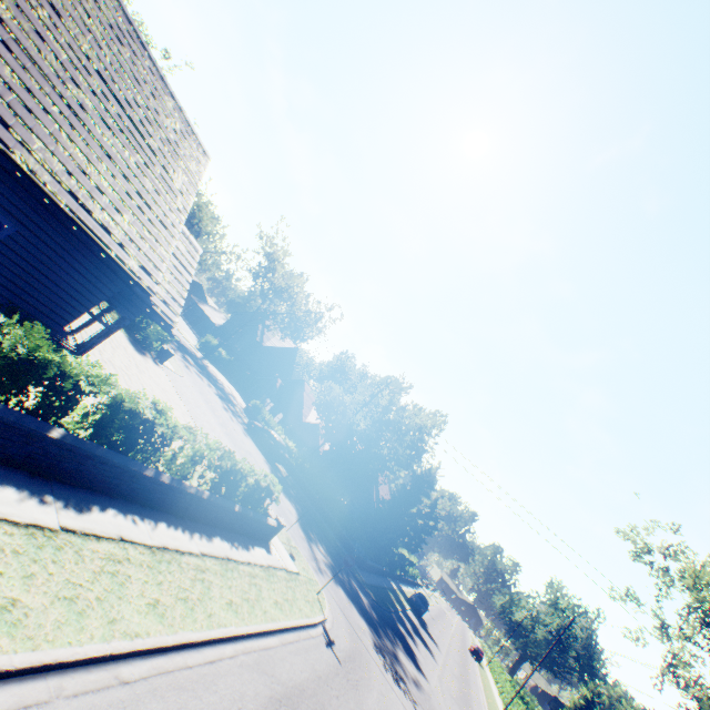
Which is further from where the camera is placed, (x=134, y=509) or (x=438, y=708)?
(x=438, y=708)

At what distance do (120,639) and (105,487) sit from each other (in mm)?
3354

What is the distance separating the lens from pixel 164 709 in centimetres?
530

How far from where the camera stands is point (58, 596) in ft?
16.6

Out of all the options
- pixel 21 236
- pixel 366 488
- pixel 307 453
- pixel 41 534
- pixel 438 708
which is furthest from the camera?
pixel 307 453

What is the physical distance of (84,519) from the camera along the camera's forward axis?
6594 millimetres

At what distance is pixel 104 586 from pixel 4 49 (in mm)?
9506

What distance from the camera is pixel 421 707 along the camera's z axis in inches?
606

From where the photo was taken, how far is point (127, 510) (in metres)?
7.87

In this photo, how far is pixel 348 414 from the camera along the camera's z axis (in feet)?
100

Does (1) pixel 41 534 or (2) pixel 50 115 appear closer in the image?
(1) pixel 41 534

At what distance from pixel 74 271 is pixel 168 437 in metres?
4.25

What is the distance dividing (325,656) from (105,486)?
8743 millimetres

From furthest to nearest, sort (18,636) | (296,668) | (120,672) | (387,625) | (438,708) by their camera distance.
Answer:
(387,625)
(438,708)
(296,668)
(120,672)
(18,636)

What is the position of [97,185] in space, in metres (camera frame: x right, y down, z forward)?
(-5.67, -3.72, 7.80)

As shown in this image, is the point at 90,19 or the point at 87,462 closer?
the point at 87,462

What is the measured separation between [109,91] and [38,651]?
11065 millimetres

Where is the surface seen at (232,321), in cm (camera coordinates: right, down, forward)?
(-2106, -581, 6100)

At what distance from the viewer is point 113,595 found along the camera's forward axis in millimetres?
5879

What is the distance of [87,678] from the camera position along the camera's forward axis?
4.70m

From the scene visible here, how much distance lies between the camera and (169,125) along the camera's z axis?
10.8 meters

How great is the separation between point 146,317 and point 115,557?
19.0 meters

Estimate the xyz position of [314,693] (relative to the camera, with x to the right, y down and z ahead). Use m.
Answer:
(-1.03, 8.64, 9.05)
